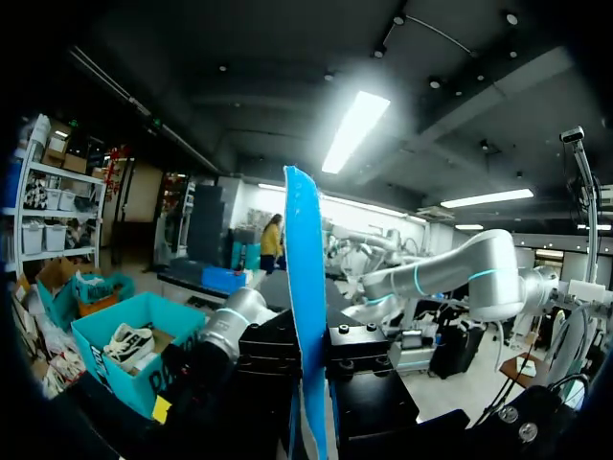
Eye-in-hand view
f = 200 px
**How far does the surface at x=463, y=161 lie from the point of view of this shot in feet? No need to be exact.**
7 ft

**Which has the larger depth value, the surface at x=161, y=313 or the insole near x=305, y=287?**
The surface at x=161, y=313

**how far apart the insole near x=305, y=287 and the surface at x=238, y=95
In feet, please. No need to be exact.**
9 ft

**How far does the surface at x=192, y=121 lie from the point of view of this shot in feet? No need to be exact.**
8 ft

